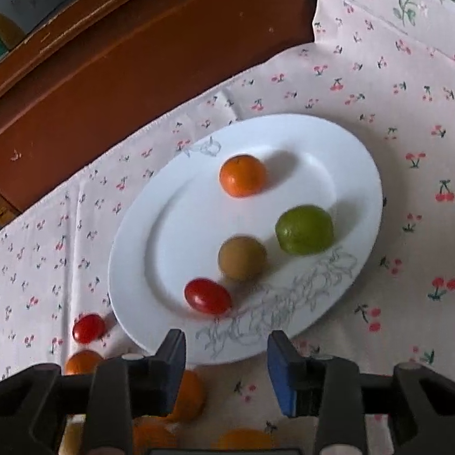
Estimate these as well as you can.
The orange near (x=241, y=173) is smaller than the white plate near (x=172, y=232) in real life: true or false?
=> True.
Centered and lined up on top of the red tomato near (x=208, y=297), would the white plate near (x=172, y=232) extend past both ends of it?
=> Yes.
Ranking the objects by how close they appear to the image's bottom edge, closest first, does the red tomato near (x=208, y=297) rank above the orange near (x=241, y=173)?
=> Yes.
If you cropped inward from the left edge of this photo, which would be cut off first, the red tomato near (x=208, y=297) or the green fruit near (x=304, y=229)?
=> The red tomato.
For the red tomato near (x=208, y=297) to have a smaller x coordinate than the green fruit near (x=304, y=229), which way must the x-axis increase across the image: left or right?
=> Right.
